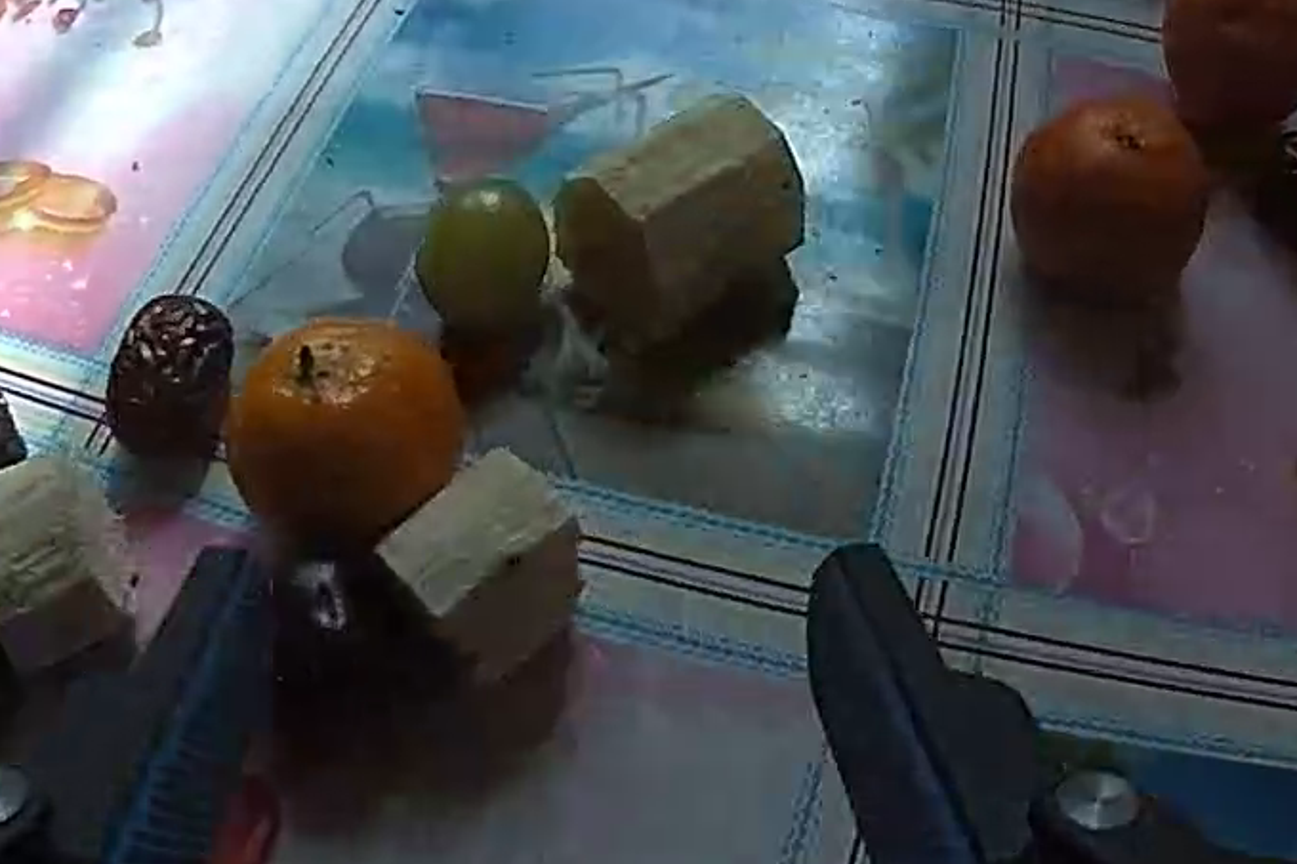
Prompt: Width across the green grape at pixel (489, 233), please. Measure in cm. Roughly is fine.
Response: 2 cm

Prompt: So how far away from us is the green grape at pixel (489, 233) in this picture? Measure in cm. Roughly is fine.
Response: 20 cm

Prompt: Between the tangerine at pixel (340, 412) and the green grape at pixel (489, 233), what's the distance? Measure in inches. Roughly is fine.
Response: 2 in

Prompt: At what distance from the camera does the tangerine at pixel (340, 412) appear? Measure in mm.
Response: 167 mm

